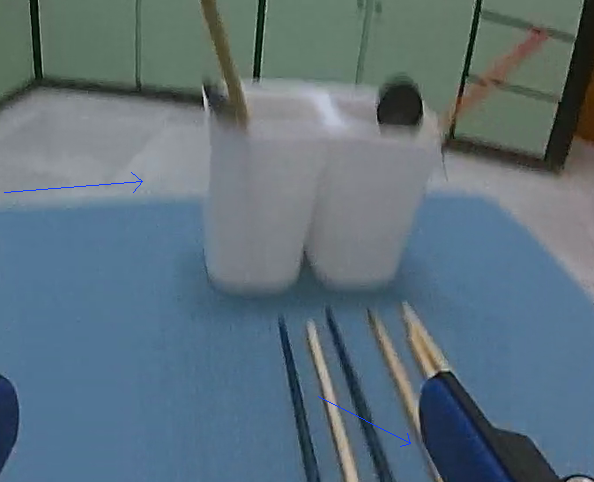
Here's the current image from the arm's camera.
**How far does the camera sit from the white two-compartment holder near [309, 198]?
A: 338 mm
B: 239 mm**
A: 338 mm

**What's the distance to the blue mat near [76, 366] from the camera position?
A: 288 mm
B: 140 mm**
A: 288 mm

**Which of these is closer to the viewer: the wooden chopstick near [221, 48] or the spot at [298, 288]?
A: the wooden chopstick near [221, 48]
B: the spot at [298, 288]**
A: the wooden chopstick near [221, 48]

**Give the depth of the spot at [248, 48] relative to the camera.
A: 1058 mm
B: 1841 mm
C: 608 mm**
B: 1841 mm

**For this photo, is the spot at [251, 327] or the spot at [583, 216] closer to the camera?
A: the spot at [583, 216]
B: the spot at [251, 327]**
B: the spot at [251, 327]

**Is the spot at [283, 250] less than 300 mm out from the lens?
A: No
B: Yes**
A: No

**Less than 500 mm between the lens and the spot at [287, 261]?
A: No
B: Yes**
B: Yes

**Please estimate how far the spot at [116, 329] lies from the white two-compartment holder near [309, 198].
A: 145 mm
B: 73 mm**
A: 145 mm

